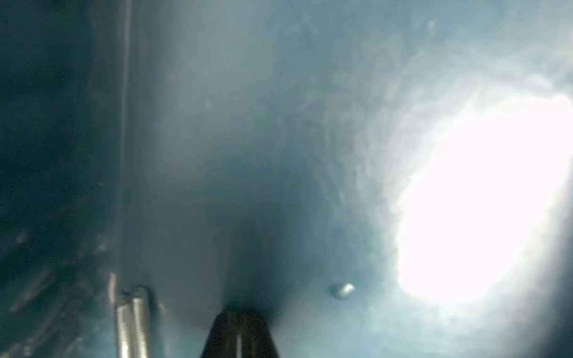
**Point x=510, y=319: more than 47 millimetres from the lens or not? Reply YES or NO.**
YES

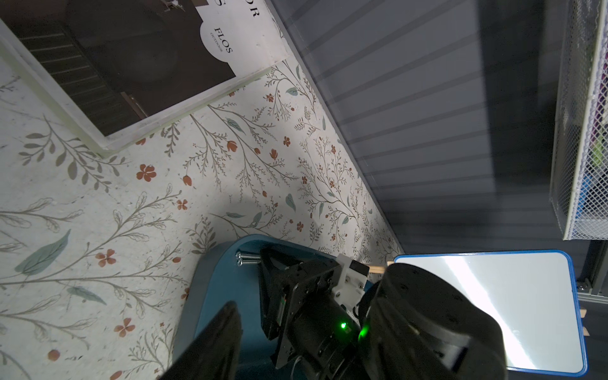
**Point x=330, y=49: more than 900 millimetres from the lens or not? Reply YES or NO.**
NO

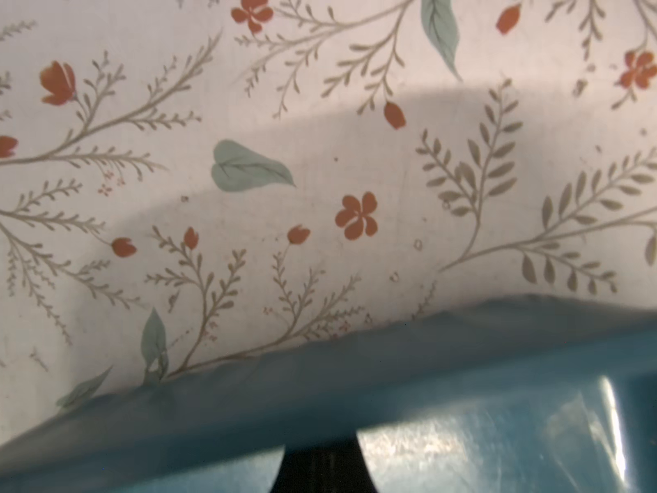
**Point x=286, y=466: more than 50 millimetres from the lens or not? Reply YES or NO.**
YES

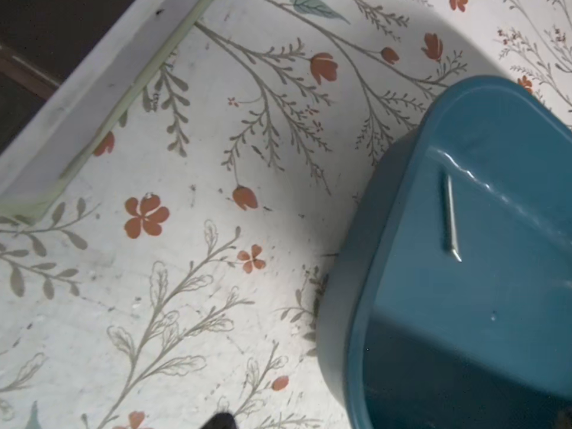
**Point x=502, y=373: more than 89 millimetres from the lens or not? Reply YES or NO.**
YES

